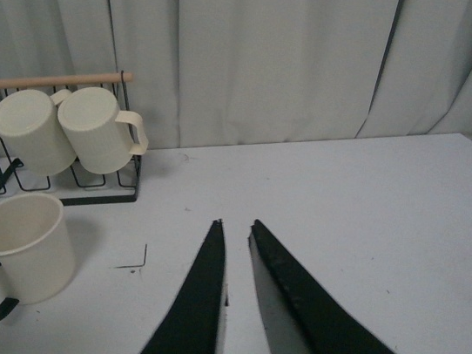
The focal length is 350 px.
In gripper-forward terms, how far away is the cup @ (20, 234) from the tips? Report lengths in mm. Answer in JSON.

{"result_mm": 230}

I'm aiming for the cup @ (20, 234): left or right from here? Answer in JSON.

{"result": "left"}

